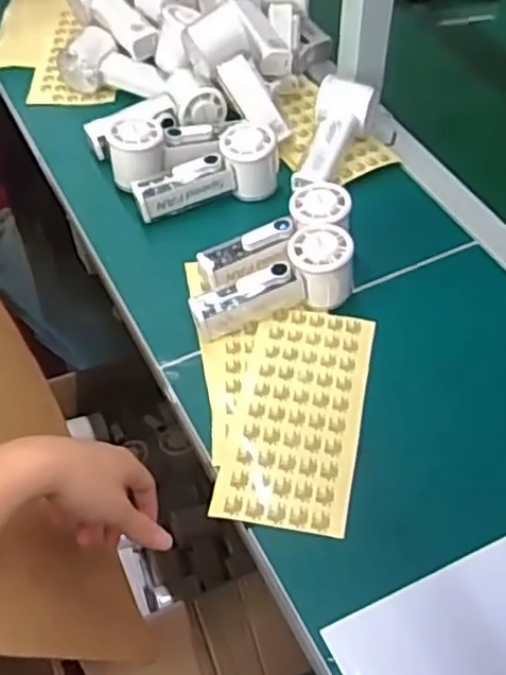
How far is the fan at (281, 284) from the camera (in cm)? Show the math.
Endpoints: (188, 302), (353, 260)
Real size ≈ 15.5 cm
Size in pixels = sqrt((353 - 188)^2 + (302 - 260)^2) = 170 px
Focal length ≈ 700 px
Distance = focal length * real size / size in pixels = 700 * 15.5 / 170 = 63.8 cm
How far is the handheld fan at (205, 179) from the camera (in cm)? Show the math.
Endpoints: (132, 186), (278, 156)
Real size ≈ 15.3 cm
Size in pixels = sqrt((278 - 132)^2 + (186 - 156)^2) = 149 px
Distance = focal length * real size / size in pixels = 700 * 15.3 / 149 = 71.9 cm
